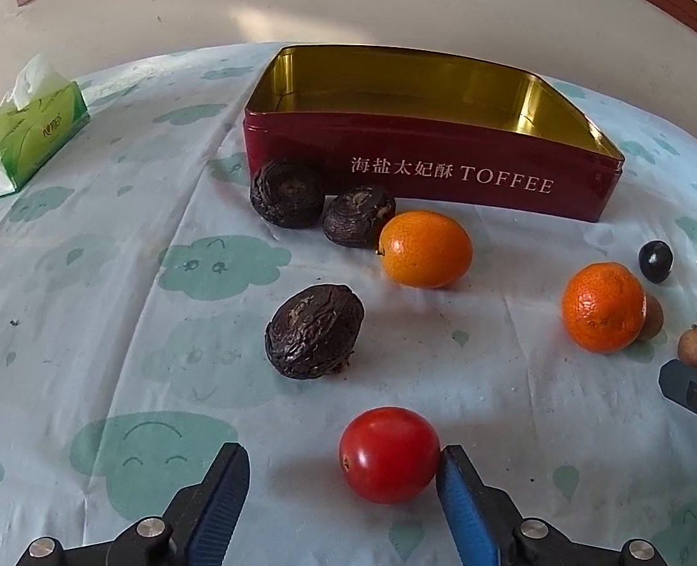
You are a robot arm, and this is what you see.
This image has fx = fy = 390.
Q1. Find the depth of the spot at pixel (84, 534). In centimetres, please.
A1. 9.4 cm

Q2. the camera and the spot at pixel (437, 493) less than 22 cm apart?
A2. yes

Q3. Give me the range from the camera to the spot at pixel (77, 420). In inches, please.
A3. 4.9 in

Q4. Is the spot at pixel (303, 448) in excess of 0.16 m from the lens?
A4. no

